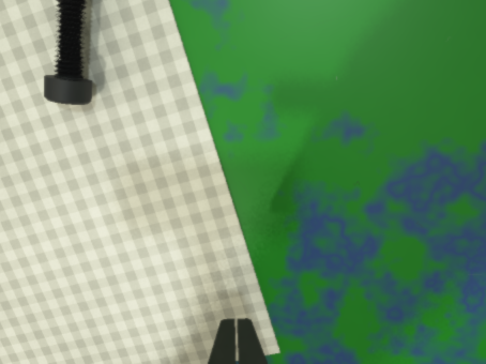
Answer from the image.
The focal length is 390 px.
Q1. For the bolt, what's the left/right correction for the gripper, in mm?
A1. 65 millimeters to the left

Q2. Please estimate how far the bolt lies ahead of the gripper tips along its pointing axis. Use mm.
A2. 47 millimeters

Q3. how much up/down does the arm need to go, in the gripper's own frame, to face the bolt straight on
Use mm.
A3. 92 millimeters up

